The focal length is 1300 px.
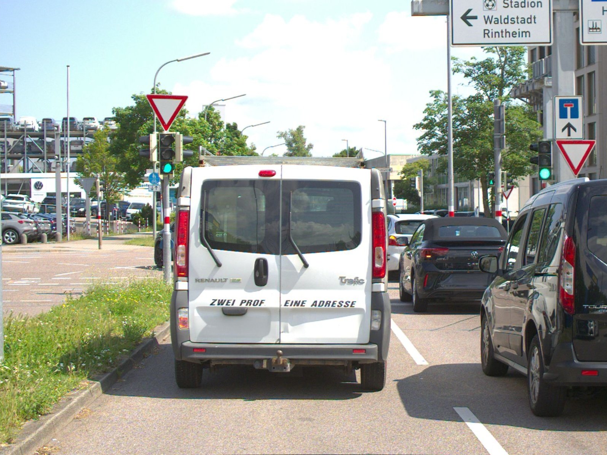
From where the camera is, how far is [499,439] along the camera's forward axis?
9042 millimetres

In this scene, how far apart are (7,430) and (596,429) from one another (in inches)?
166

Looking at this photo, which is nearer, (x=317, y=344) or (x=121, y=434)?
(x=121, y=434)

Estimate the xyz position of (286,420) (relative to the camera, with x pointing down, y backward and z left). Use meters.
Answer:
(1.45, -9.84, 0.13)

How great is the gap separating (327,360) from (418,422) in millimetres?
999

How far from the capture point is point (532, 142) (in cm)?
6635

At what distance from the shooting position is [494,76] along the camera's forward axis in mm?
67606

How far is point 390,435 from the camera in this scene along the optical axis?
921 cm

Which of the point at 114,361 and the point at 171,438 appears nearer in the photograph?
the point at 171,438

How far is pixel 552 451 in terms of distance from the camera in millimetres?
8587

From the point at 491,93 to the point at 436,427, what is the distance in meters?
61.4

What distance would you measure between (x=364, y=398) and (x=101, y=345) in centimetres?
296

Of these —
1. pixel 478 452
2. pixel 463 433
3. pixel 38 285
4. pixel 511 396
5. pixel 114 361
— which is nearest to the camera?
pixel 478 452

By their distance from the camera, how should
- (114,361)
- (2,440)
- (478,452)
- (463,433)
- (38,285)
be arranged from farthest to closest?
(38,285)
(114,361)
(463,433)
(478,452)
(2,440)

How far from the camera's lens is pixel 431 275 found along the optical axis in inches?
783

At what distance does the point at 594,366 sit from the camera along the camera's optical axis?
909 cm

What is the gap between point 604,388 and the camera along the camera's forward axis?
9018 mm

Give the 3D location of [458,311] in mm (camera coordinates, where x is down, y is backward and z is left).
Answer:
(1344, -20941, -2499)

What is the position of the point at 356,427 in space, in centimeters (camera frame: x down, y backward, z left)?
(147, -961, -39)

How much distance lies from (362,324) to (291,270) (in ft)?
2.38

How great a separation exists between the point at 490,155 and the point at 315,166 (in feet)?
186

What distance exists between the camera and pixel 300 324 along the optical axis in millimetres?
10542

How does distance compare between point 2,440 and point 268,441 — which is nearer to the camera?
point 2,440
